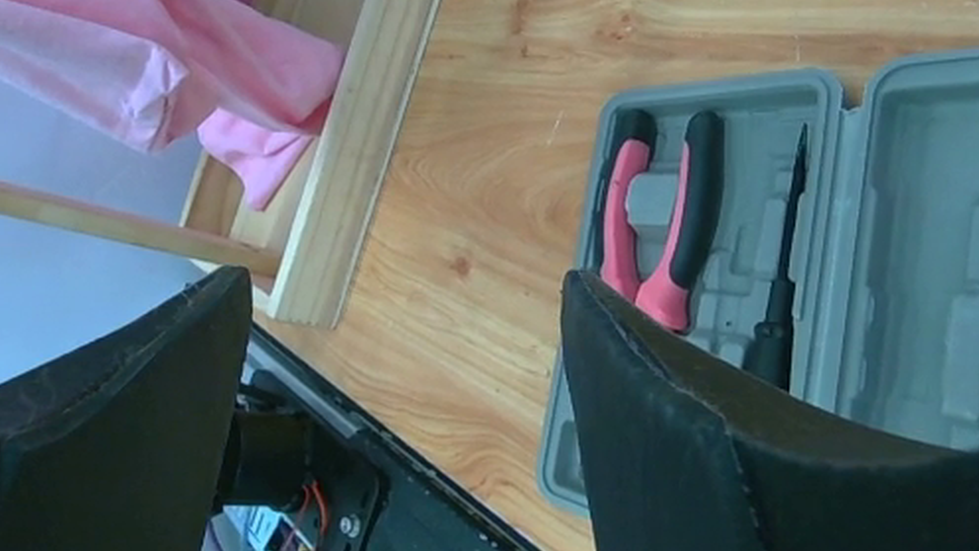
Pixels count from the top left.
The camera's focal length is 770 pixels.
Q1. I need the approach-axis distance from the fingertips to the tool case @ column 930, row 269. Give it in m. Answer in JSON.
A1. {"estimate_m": 0.074}

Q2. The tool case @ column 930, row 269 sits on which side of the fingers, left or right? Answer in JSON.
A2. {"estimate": "right"}

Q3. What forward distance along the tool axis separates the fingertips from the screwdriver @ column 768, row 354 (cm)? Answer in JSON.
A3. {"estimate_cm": 6.1}

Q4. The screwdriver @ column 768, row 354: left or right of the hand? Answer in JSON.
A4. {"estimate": "right"}

